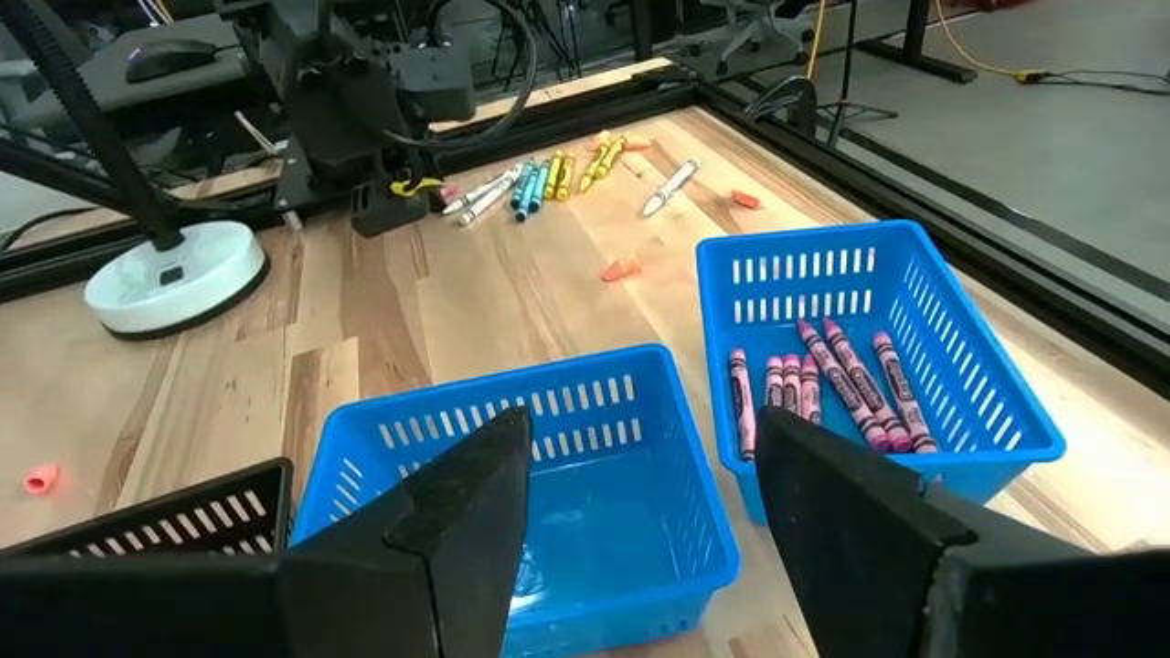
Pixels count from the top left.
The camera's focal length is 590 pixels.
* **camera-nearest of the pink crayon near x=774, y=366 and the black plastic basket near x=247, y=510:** the black plastic basket
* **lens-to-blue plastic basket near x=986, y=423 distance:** 24 centimeters
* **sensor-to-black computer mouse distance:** 82 centimeters
